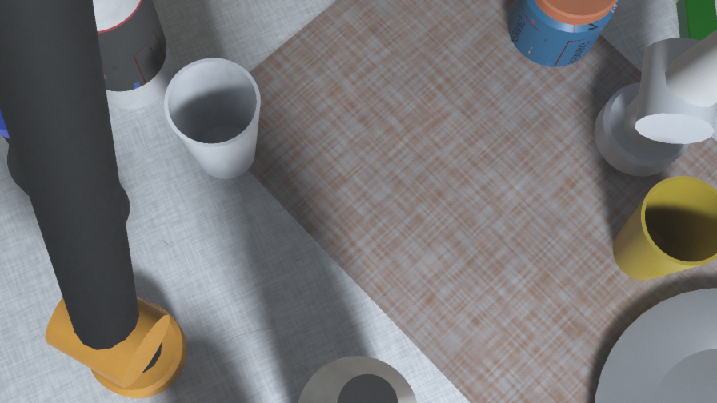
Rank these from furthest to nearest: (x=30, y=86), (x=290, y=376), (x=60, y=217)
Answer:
(x=290, y=376)
(x=60, y=217)
(x=30, y=86)

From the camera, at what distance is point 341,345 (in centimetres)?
77.5

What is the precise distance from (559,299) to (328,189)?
0.217 m

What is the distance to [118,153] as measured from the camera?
2.667 feet

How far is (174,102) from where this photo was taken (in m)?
0.726

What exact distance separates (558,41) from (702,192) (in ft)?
0.579

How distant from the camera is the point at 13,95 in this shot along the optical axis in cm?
35.9

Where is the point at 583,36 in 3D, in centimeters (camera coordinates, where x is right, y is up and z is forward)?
(18.9, 13.9, 79.1)

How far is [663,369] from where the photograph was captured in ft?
2.542

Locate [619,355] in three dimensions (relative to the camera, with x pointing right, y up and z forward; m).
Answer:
(0.213, -0.126, 0.768)

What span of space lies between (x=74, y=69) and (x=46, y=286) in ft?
1.539

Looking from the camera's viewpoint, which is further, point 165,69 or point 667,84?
point 165,69

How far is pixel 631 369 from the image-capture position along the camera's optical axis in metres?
0.767

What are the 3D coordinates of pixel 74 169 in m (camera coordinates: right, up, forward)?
(-0.123, 0.014, 0.408)

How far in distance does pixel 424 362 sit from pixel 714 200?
0.858 feet

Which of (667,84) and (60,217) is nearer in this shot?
(60,217)

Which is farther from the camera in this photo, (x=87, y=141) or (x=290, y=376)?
(x=290, y=376)

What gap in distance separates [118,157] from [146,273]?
10.7 cm

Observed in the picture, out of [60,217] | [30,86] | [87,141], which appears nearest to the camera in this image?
[30,86]

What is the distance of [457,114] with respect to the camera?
83.6cm

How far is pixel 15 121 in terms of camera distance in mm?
377

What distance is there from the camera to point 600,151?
2.710 ft

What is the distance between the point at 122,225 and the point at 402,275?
0.342 meters
